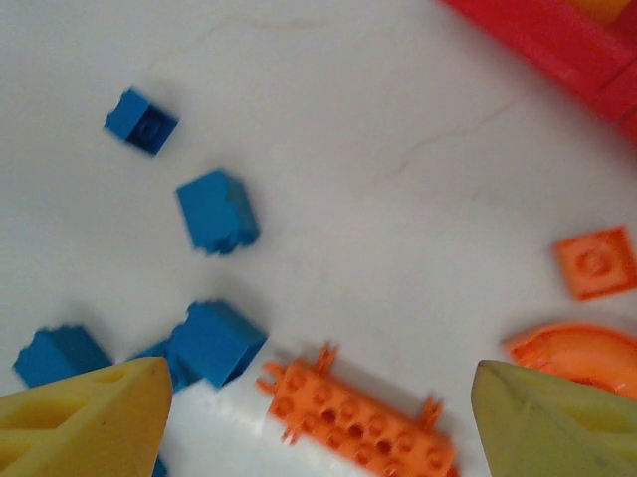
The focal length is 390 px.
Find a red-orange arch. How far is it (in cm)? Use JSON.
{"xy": [582, 352], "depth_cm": 19.1}
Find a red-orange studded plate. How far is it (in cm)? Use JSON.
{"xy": [358, 426], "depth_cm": 20.7}
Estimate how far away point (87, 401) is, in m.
0.070
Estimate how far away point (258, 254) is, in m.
0.244
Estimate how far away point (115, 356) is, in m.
0.260
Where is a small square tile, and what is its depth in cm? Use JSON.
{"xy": [596, 262], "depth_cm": 19.4}
